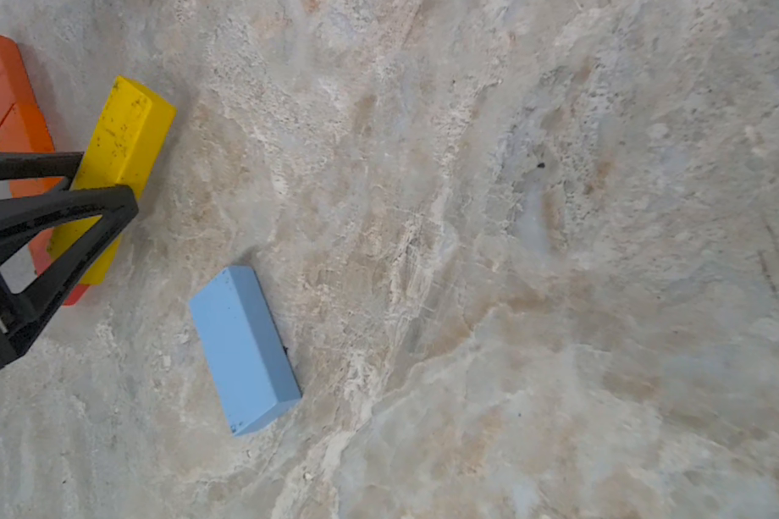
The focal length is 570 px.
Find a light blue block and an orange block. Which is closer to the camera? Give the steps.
Light blue block: pixel (245, 350), depth ≈ 23.5 cm
Orange block: pixel (10, 102), depth ≈ 34.4 cm
Depths: 23.5 < 34.4
Answer: light blue block
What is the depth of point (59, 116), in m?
0.343
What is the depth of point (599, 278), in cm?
18.5
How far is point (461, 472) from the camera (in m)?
0.201
